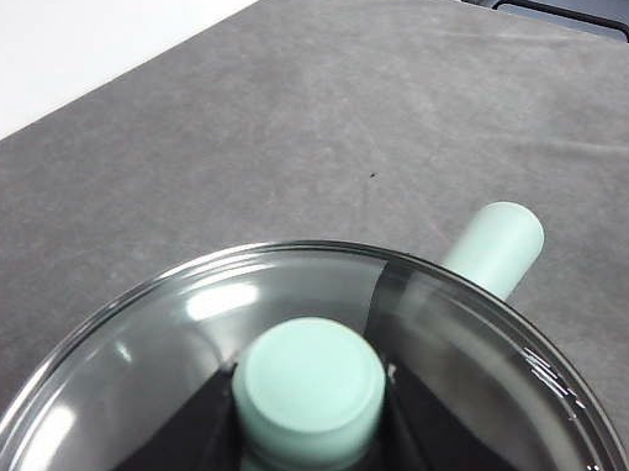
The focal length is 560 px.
| deeper object, the surface at column 618, row 12 vs the surface at column 365, row 168 | the surface at column 618, row 12 |
| deeper object, the mint knob seen at column 310, row 390 vs the lid seen at column 130, row 390 | the lid |
| deeper object, the surface at column 216, row 79 vs the surface at column 222, row 349 | the surface at column 216, row 79 |
